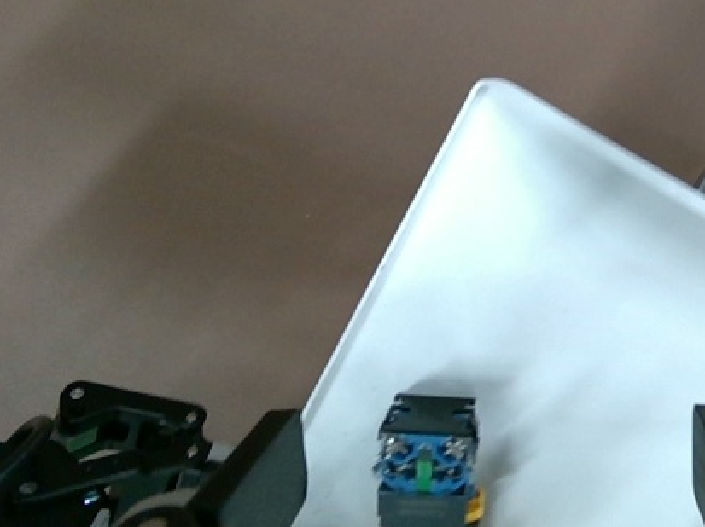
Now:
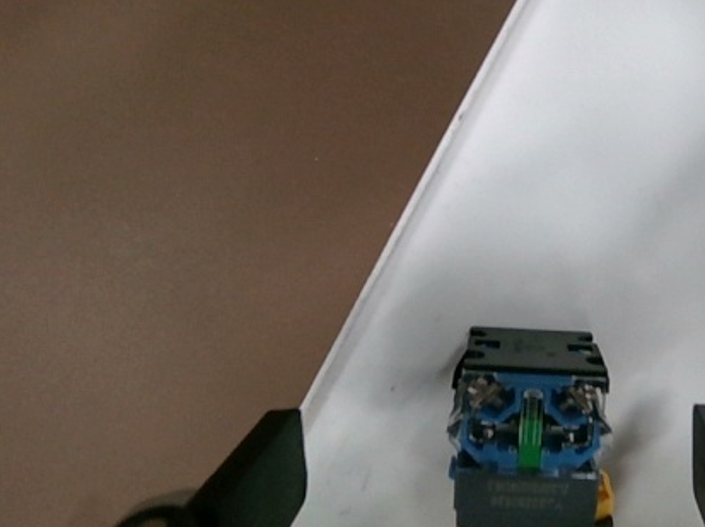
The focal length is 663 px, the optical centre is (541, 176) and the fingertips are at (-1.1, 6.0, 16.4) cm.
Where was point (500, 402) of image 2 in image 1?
[405, 451]
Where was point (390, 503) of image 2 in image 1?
[345, 507]
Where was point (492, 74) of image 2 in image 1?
[402, 240]
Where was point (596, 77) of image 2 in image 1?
[474, 238]
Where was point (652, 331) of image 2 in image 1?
[516, 396]
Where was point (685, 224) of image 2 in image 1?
[536, 328]
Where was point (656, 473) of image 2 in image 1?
[522, 488]
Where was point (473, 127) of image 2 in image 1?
[391, 272]
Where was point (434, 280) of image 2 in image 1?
[371, 364]
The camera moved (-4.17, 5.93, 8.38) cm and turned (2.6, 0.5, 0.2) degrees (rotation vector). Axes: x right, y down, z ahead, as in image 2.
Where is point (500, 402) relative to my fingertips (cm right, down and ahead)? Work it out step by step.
Match in image 1: (405, 451)
Lens distortion: small
Corrected for the turn = (405, 451) rotated by (-2.6, -0.5, -0.2) degrees = (397, 488)
Parallax in x = 397 - 500 = -103 px
Pixels from centre = 397 - 541 = -144 px
Depth = (focal length * move right - pixels from centre * move ahead) / parallax = (663 * (-4.17) - (-144) * 8.38) / (-103) = (-2764.71 - (-1206.72)) / (-103) = -1557.99 / (-103) = 15.1 cm
Right of the camera = (x - centre x) * depth / focal length = (500 - 541) * 15.1 / 663 = -0.9 cm
Down from the camera = (y - centre y) * depth / focal length = (402 - 176) * 15.1 / 663 = 5.1 cm
From the fingertips = (right, down, depth) - fingertips = (-0.9, 5.1, 15.1) - (-1.1, 6.0, 16.4) = (0.2, -0.9, -1.3) cm
Between the fingers? yes
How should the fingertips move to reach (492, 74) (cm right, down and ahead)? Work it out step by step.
Match in image 1: (402, 240)
Lens distortion: small
Corrected for the turn = (402, 240) rotated by (-2.6, -0.5, -0.2) degrees = (395, 271)
Parallax in y = 271 - 74 = 197 px
Pixels from centre = 271 - 176 = 95 px
Depth = (focal length * move down - pixels from centre * move ahead) / parallax = (663 * 5.93 - 95 * 8.38) / 197 = (3931.59 - 796.1) / 197 = 3135.49 / 197 = 15.9 cm
Right of the camera = (x - centre x) * depth / focal length = (492 - 541) * 15.9 / 663 = -1.2 cm
Down from the camera = (y - centre y) * depth / focal length = (74 - 176) * 15.9 / 663 = -2.4 cm
From the fingertips = (right, down, depth) - fingertips = (-1.2, -2.4, 15.9) - (-1.1, 6.0, 16.4) = (-0.1, -8.4, -0.5) cm
Between the fingers? no
